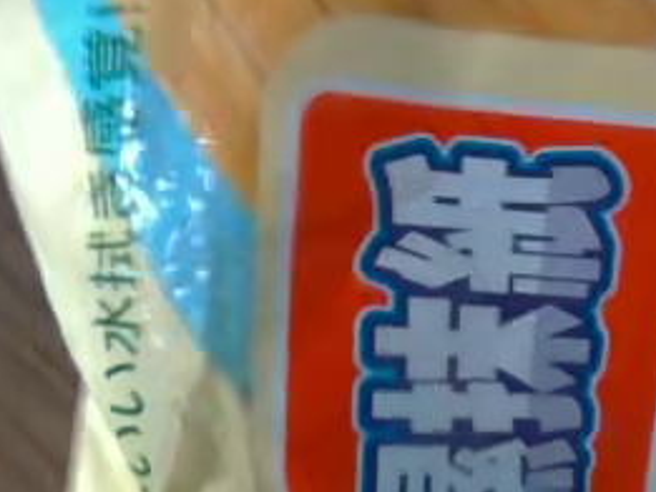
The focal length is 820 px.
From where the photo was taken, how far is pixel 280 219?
0.269ft

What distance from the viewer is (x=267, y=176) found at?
0.269 feet

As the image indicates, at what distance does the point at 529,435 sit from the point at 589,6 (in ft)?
0.14

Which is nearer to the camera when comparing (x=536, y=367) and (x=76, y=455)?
(x=536, y=367)

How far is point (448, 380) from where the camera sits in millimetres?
81

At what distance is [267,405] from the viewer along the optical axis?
8.3 centimetres

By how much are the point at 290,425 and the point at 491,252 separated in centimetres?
2.7

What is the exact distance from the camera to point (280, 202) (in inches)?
3.22

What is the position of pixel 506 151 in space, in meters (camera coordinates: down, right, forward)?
(-0.009, 0.018, 0.079)

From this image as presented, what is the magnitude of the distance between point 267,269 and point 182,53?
23 mm

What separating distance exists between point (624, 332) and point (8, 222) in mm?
94

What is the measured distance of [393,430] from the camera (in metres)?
0.08

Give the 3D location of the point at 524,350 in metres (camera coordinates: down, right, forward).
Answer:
(0.011, 0.020, 0.080)

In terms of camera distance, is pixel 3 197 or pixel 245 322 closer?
pixel 245 322

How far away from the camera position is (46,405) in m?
0.13

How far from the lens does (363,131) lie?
80 mm

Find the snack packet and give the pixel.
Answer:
(483,375)
